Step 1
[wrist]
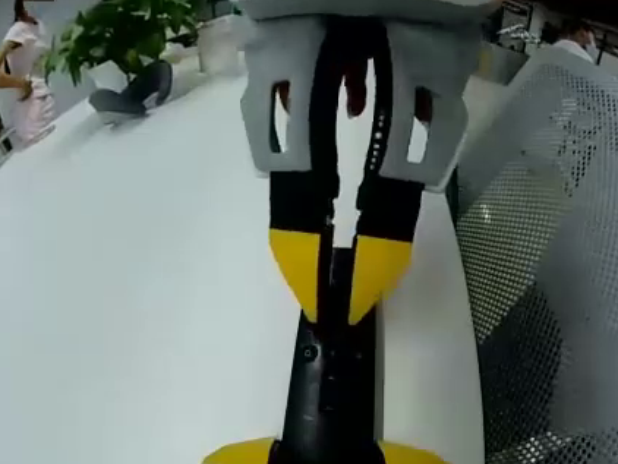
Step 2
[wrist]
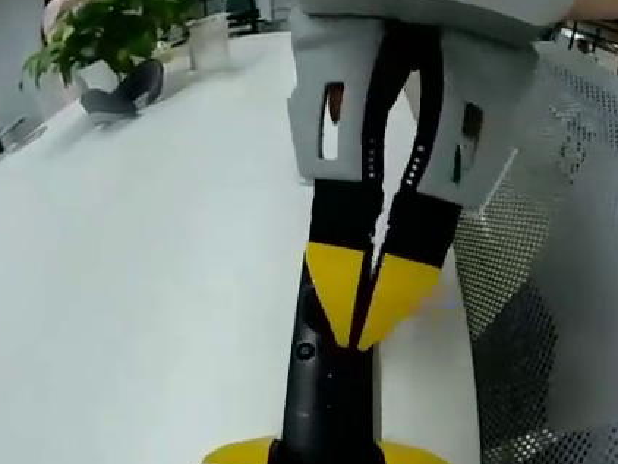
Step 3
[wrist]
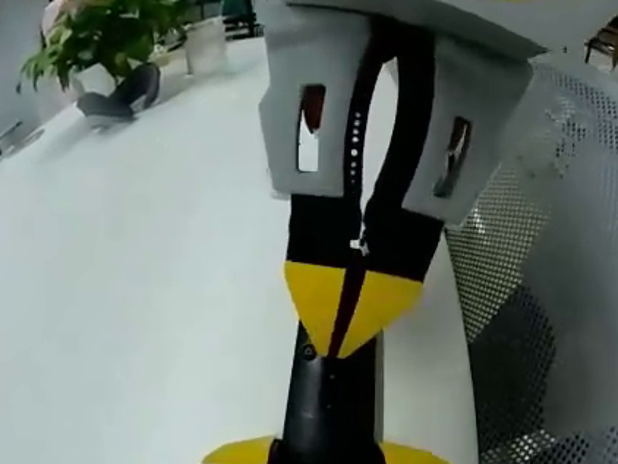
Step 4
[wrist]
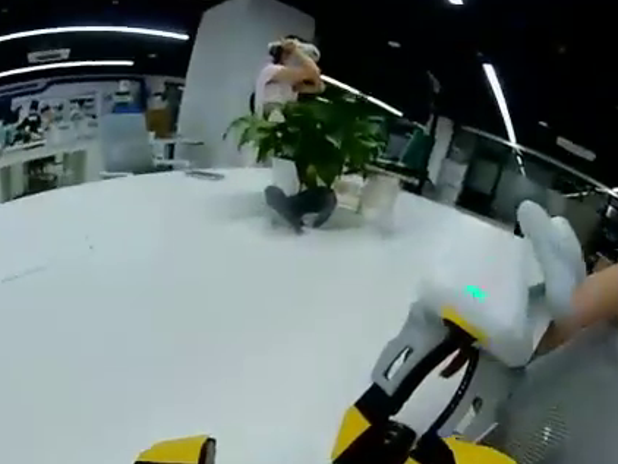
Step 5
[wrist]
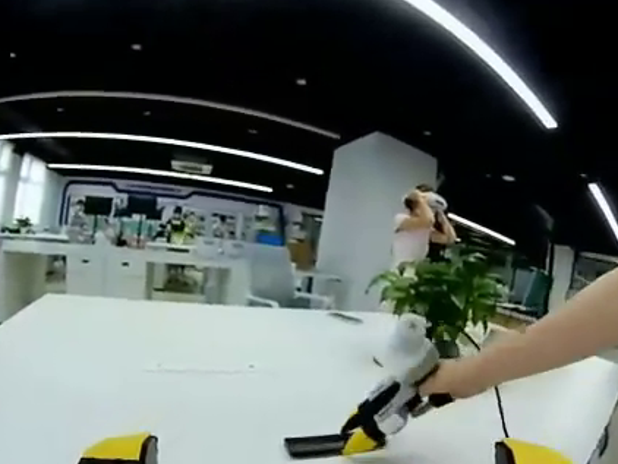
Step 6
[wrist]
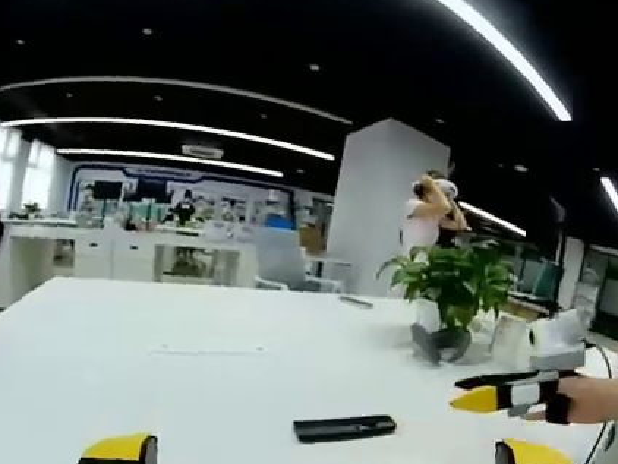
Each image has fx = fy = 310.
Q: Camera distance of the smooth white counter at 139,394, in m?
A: That's 0.342 meters.
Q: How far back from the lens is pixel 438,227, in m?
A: It's 1.631 meters away.
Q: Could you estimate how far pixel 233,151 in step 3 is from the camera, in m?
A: I'd say 0.314 meters.
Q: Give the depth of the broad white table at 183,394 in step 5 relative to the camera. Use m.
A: Around 0.438 meters.
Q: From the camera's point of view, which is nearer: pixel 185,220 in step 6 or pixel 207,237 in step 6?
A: Going with pixel 207,237 in step 6.
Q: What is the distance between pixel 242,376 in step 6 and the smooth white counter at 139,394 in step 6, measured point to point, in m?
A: Straight line: 0.177 meters.
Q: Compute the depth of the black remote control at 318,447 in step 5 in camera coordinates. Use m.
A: Its depth is about 0.338 meters.
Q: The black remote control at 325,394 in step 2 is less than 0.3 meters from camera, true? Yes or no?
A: Yes.
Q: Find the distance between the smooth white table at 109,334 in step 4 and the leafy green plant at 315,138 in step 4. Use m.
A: I'd say 0.571 meters.
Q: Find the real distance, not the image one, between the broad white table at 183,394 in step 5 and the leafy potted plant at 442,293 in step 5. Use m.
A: I'd say 0.652 meters.
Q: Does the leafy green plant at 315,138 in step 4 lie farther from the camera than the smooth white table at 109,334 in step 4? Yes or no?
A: Yes.
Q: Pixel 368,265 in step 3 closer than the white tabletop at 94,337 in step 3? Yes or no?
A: Yes.
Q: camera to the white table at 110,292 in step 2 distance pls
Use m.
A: Estimated at 0.185 meters.
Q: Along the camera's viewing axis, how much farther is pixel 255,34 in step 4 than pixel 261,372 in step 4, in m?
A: 2.217 meters farther.
